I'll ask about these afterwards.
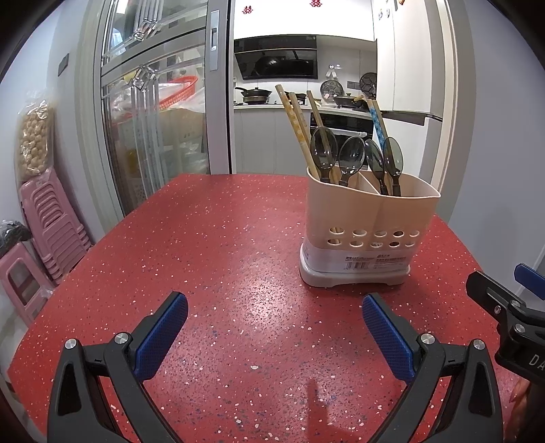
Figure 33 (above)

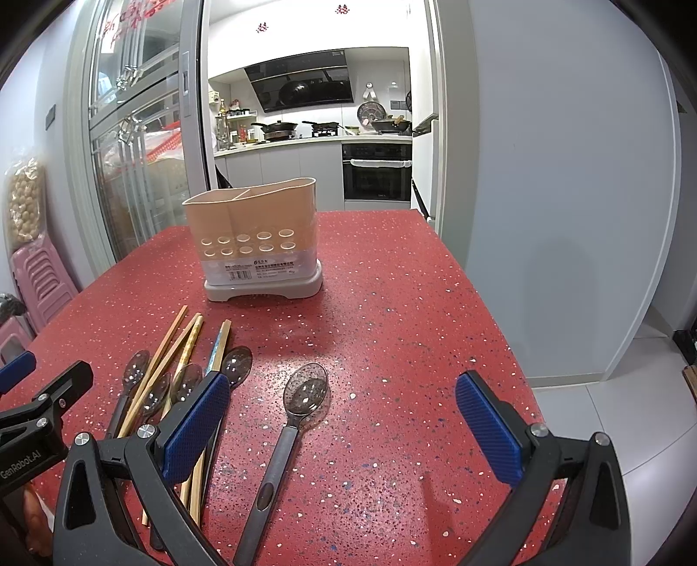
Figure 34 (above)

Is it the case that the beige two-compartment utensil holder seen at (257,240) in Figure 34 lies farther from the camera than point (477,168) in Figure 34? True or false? false
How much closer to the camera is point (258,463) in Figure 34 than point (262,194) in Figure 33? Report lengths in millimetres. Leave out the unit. 337
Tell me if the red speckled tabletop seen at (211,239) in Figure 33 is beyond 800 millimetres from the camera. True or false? false
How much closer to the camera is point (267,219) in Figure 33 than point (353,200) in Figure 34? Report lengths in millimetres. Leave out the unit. 1607
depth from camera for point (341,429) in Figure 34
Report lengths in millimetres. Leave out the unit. 174
